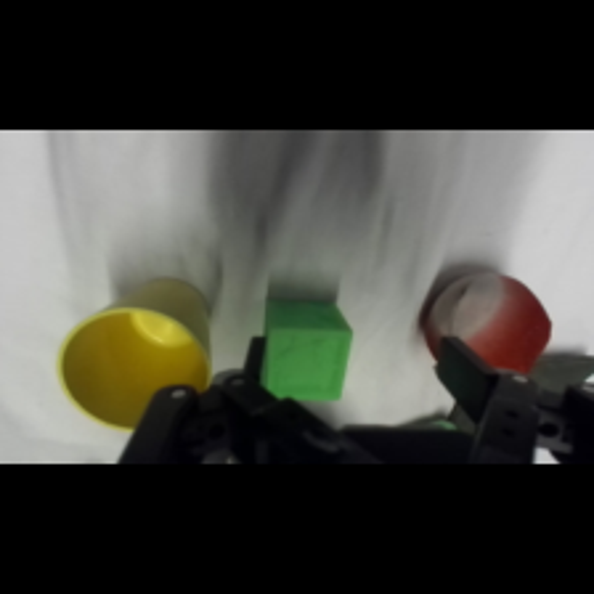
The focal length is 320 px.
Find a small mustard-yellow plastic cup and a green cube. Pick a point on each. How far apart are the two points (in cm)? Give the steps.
Small mustard-yellow plastic cup: pixel (155, 338), depth ≈ 25.0 cm
Green cube: pixel (308, 346), depth ≈ 21.4 cm
Difference across the image ≈ 11.9 cm
Depth difference = 25.0 - 21.4 = 3.6 cm
Total distance = sqrt(difference across the image^2 + depth difference^2) = sqrt(11.9^2 + 3.6^2) = 12.4 cm
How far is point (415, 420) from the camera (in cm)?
31.4
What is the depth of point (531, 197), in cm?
24.4
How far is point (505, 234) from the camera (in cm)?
25.3
